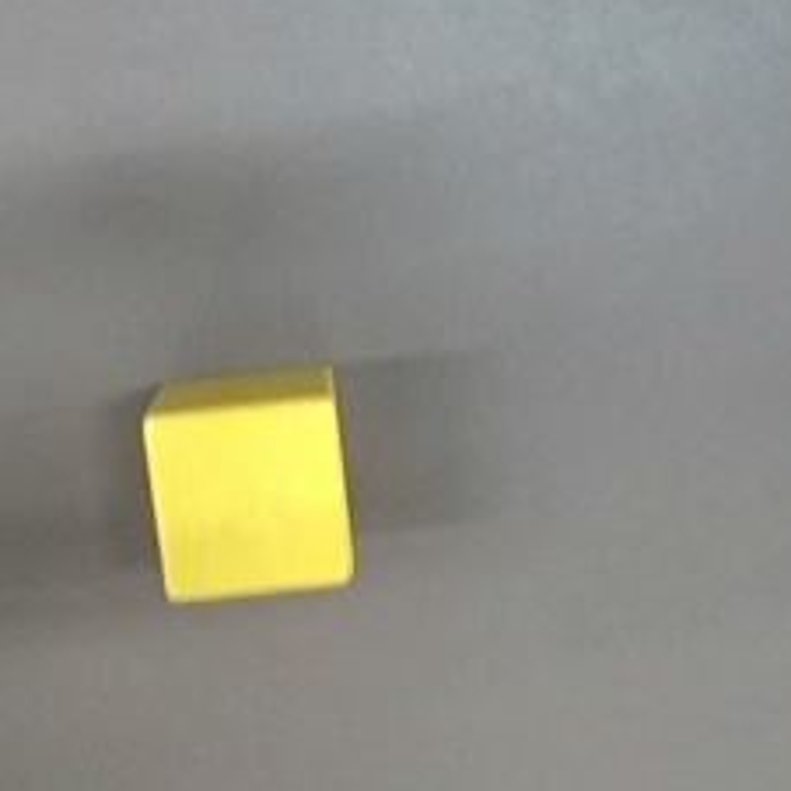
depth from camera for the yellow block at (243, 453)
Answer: 34 cm.
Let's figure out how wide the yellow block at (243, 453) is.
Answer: 5 cm.
